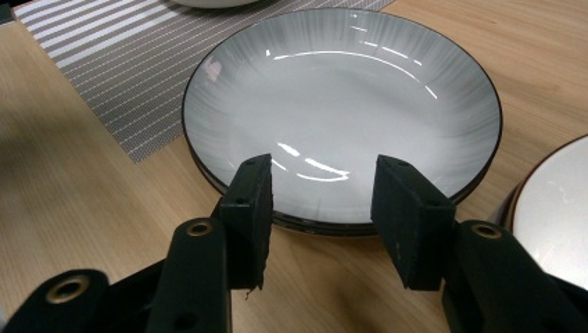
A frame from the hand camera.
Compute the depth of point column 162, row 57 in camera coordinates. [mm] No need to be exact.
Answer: approximately 269 mm
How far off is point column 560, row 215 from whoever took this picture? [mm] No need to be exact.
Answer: approximately 88 mm
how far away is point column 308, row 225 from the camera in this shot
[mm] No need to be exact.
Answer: approximately 127 mm
